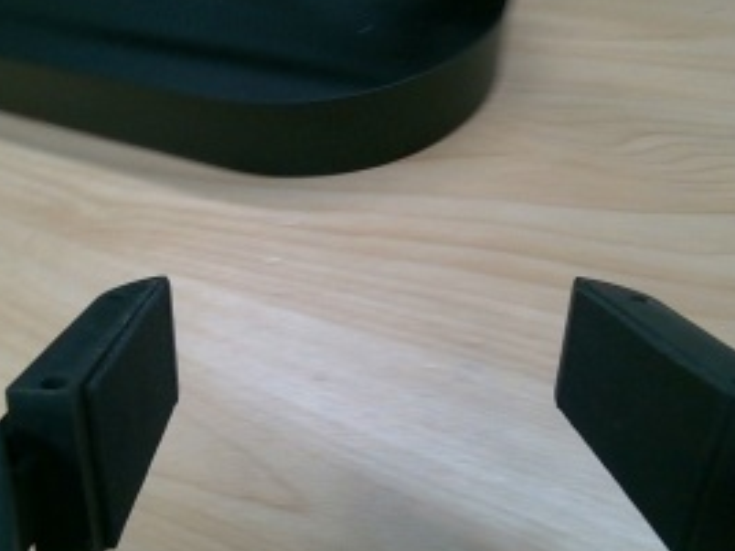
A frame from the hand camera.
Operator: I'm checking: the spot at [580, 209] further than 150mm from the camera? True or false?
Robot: True
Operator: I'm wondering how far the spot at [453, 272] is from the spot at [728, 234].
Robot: 81mm
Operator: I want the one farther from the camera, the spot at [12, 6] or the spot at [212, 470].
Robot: The spot at [12, 6]
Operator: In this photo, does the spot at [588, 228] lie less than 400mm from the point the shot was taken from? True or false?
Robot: True
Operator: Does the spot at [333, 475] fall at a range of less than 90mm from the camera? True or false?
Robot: False
